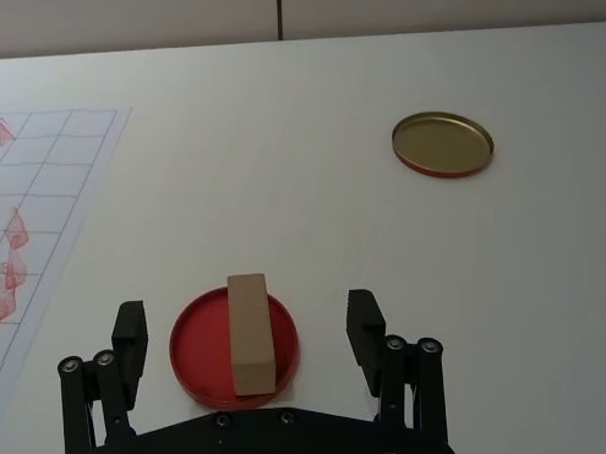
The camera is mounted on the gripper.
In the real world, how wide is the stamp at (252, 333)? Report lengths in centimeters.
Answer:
2 centimeters
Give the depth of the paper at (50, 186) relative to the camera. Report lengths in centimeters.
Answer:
35 centimeters
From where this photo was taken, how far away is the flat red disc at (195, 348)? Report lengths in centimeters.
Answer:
24 centimeters
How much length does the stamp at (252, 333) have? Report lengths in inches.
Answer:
2 inches
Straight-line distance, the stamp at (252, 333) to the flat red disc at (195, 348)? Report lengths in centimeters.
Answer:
5 centimeters
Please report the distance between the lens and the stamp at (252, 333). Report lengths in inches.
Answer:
8 inches
